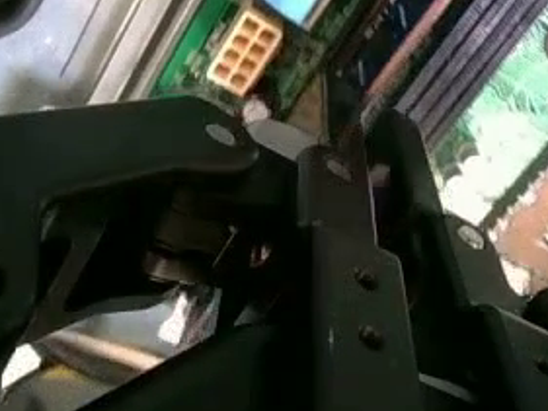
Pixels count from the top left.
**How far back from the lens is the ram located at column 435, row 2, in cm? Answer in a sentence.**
It's about 13.9 cm away.

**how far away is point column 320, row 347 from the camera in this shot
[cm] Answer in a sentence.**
Its depth is about 7.8 cm.

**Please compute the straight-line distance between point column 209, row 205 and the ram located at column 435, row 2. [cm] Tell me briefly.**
Close to 6.3 cm.

